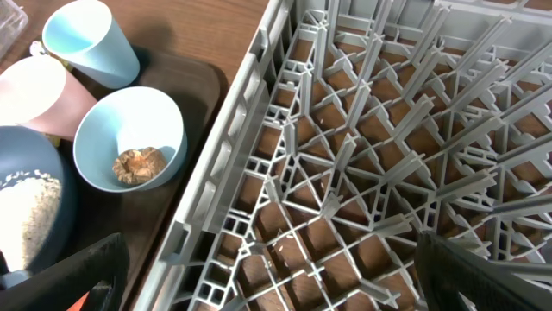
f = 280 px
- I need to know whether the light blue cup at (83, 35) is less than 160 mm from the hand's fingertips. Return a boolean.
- False
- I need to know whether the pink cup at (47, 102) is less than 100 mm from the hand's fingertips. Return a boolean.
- False
